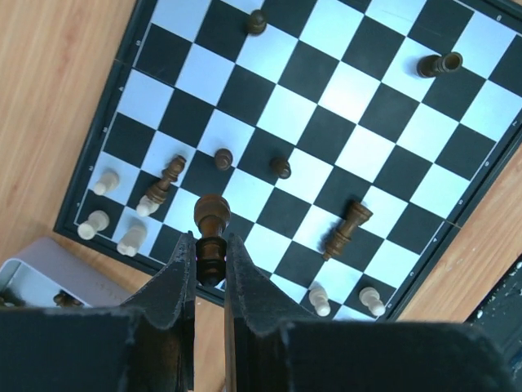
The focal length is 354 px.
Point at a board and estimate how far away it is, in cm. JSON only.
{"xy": [354, 106], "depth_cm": 27.4}
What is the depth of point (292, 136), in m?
0.282
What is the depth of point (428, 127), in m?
0.275
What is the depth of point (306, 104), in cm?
27.5
